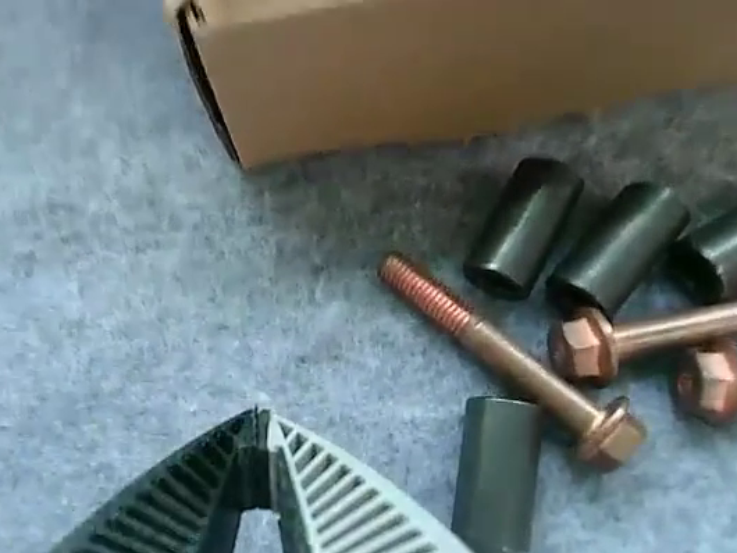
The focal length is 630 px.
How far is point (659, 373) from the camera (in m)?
0.164
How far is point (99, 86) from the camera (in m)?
0.213
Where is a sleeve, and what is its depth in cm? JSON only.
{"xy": [498, 471], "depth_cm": 15.1}
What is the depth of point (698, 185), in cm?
17.3
